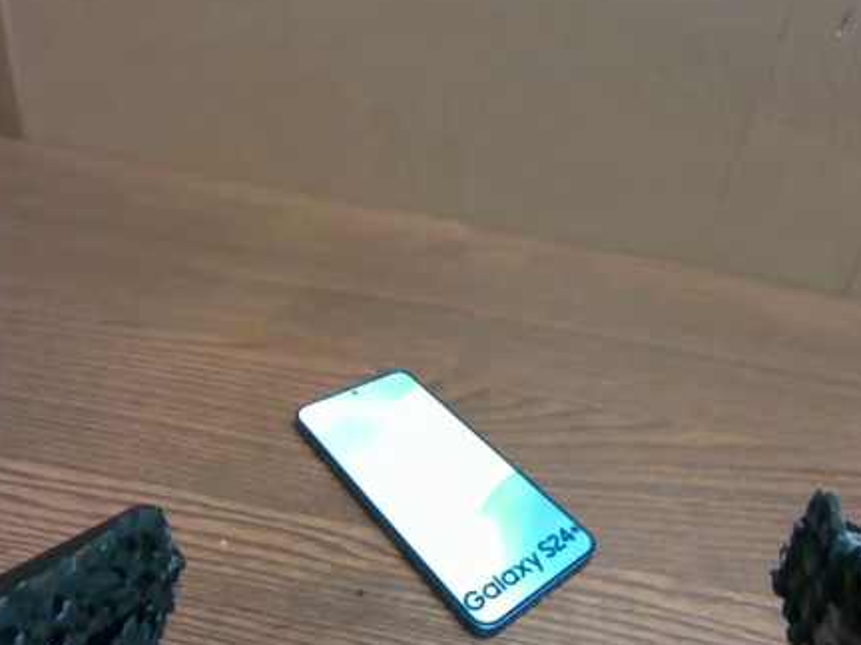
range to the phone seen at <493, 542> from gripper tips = 21 centimetres
